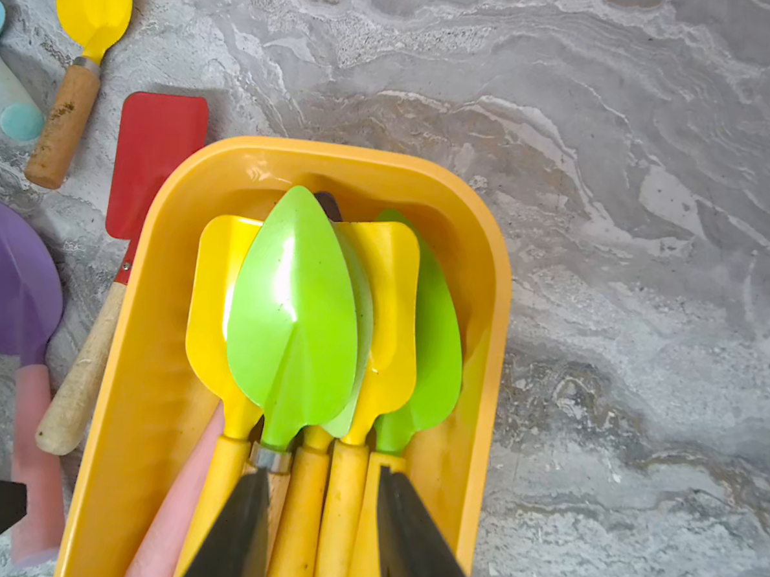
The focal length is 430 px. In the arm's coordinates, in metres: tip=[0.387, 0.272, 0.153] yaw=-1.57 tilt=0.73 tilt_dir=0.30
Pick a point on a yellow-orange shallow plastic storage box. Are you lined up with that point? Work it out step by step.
Yellow-orange shallow plastic storage box: at (155, 405)
Spot straight below the gripper: (393, 420)
Error right in the image ≈ -0.118 m
Error up in the image ≈ 0.004 m
Image right, in the arm's axes = (cos(yaw), sin(yaw)) = (cos(-1.57), sin(-1.57)) = (0.001, -1.000)
Image up, in the arm's axes = (-sin(yaw), cos(yaw)) = (1.000, 0.001)
Move = error right × image right + error up × image up = -0.118 × (0.001, -1.000) + 0.004 × (1.000, 0.001) = (0.004, 0.118) m
New position = tip + move = (0.387, 0.272) + (0.004, 0.118) = (0.391, 0.390) m
Distance to move = √(0.004² + 0.118²) = 0.118 m
Lined up (within 0.02 m)? 0.118 ≥ 0.02, so no
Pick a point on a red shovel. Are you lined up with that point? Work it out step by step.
Red shovel: at (164, 122)
Spot straight below the gripper: (393, 420)
Error right in the image ≈ -0.140 m
Error up in the image ≈ 0.162 m
Image right, in the arm's axes = (cos(yaw), sin(yaw)) = (cos(-1.57), sin(-1.57)) = (0.001, -1.000)
Image up, in the arm's axes = (-sin(yaw), cos(yaw)) = (1.000, 0.001)
Move = error right × image right + error up × image up = -0.140 × (0.001, -1.000) + 0.162 × (1.000, 0.001) = (0.162, 0.140) m
New position = tip + move = (0.387, 0.272) + (0.162, 0.140) = (0.549, 0.412) m
Distance to move = √(0.162² + 0.140²) = 0.214 m
Lined up (within 0.02 m)? 0.214 ≥ 0.02, so no
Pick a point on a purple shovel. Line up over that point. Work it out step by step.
Purple shovel: at (12, 276)
Spot straight below the gripper: (393, 420)
Error right in the image ≈ -0.258 m
Error up in the image ≈ 0.076 m
Image right, in the arm's axes = (cos(yaw), sin(yaw)) = (cos(-1.57), sin(-1.57)) = (0.001, -1.000)
Image up, in the arm's axes = (-sin(yaw), cos(yaw)) = (1.000, 0.001)
Move = error right × image right + error up × image up = -0.258 × (0.001, -1.000) + 0.076 × (1.000, 0.001) = (0.076, 0.258) m
New position = tip + move = (0.387, 0.272) + (0.076, 0.258) = (0.463, 0.530) m
Distance to move = √(0.076² + 0.258²) = 0.269 m
Already lined up (within 0.02 m)? 0.269 ≥ 0.02, so no
